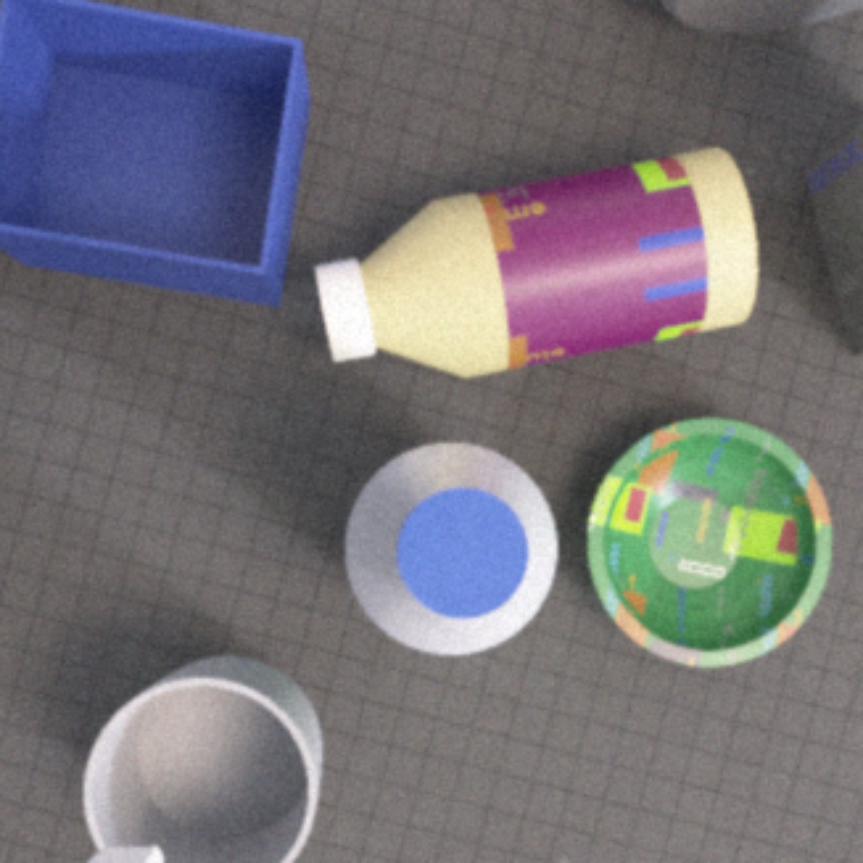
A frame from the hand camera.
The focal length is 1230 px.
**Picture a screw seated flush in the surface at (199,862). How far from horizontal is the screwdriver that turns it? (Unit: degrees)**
1 deg

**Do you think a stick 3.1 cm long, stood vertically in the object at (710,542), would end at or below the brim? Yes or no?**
No

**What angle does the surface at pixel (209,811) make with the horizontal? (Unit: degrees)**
0 deg

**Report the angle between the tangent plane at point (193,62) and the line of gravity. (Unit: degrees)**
0 deg

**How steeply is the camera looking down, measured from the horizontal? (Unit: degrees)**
85 deg

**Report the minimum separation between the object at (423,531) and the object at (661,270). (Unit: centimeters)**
2.6 cm

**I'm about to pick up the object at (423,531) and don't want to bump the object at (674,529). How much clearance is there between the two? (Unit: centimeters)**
2.2 cm

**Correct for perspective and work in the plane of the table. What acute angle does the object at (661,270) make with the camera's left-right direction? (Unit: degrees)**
11 deg

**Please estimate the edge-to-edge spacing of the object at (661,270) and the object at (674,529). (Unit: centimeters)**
2.8 cm

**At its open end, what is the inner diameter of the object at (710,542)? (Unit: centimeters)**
7.1 cm

